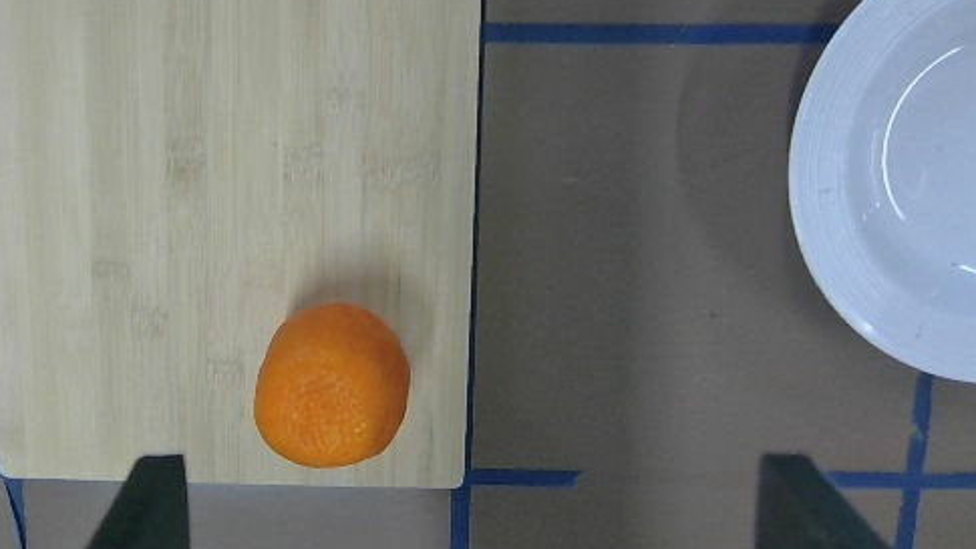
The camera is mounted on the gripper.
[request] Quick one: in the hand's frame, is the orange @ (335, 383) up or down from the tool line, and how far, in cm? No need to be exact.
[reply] It's 7 cm down.
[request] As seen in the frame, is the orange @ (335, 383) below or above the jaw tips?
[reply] In the frame, the orange @ (335, 383) is above the jaw tips.
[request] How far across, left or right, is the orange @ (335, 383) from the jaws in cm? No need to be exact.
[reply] Roughly 4 cm to the left.
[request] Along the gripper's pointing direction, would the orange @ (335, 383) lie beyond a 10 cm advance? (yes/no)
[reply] Yes
